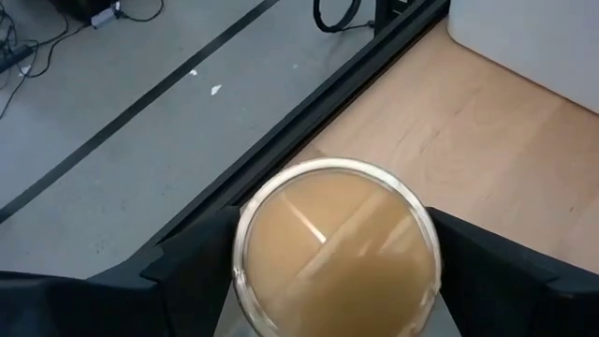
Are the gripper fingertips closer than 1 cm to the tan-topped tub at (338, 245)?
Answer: no
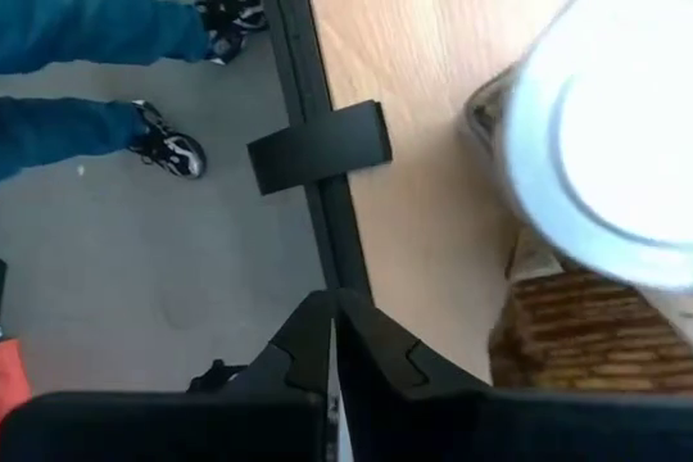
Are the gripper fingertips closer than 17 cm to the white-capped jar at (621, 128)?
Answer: yes
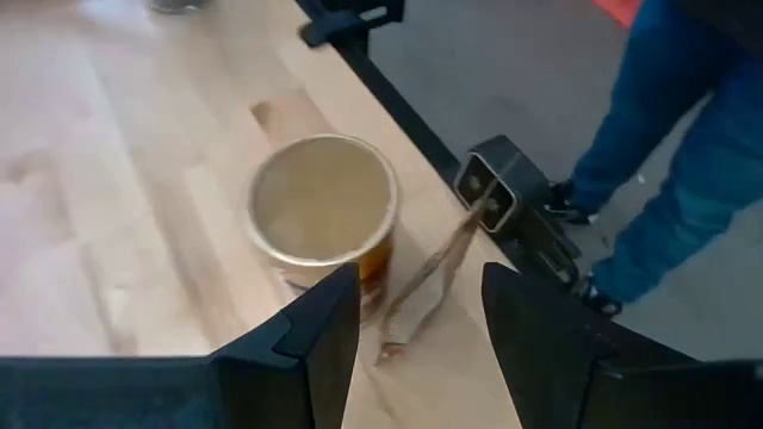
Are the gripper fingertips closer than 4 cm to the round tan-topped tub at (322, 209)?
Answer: no
